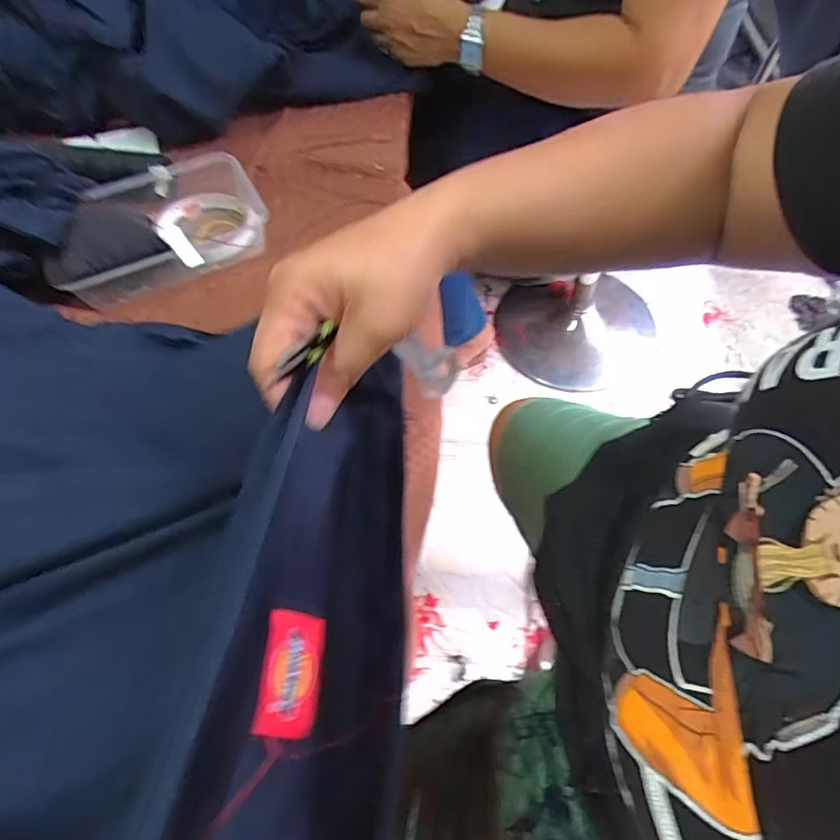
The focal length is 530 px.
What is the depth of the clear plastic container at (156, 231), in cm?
47.0
